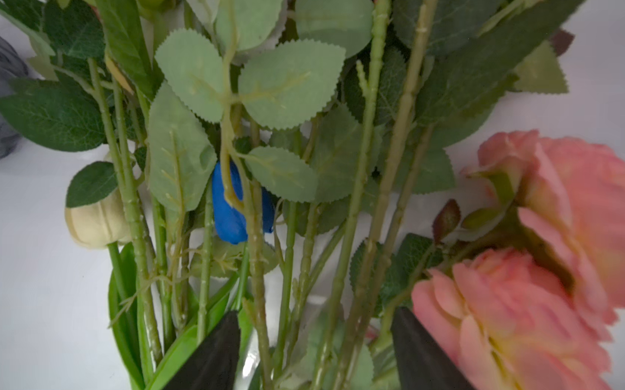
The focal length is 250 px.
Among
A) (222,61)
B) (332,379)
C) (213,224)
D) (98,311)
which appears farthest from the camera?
(98,311)

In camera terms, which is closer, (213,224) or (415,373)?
(415,373)

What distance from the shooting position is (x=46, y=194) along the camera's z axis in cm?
18.8

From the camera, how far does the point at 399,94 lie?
0.096 meters

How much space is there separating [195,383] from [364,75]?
111 mm

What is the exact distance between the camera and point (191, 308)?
0.146 m

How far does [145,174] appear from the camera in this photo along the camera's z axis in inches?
5.10

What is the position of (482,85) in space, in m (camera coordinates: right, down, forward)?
(0.057, -0.034, 0.081)

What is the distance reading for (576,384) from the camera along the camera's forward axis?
0.252ft

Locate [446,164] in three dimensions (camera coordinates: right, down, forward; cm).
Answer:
(6.2, -1.3, 11.4)

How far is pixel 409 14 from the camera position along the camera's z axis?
0.093 meters

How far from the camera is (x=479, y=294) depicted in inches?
3.46

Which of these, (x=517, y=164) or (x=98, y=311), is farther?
(x=98, y=311)

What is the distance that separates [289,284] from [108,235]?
10.6 centimetres

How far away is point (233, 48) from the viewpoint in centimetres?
7.9

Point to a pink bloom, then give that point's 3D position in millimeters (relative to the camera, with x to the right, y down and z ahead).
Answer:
(585, 223), at (84, 8, 76)

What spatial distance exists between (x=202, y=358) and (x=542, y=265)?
0.119m

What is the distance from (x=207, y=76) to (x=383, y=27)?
2.80 inches
